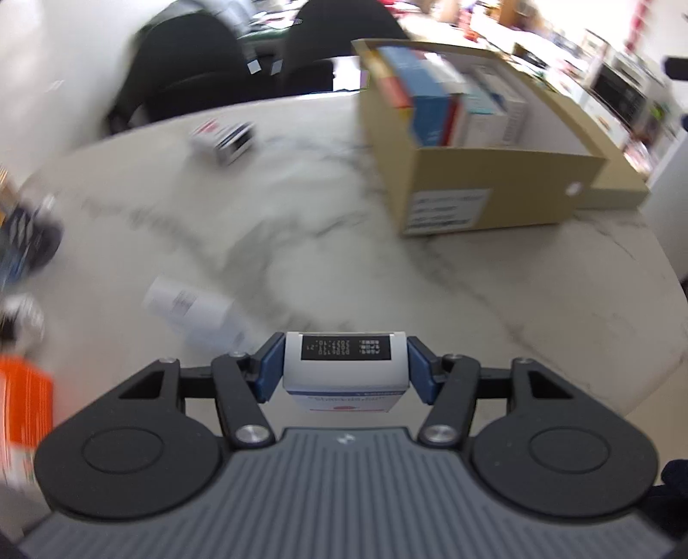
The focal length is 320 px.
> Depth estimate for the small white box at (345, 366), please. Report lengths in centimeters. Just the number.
12.5
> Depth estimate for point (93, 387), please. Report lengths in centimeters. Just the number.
22.5
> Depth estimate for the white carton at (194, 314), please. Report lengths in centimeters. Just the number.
19.3
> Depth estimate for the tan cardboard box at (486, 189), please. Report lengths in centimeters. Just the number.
27.8
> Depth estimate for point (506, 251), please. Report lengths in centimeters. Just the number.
32.5
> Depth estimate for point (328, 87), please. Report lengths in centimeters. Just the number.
109.5
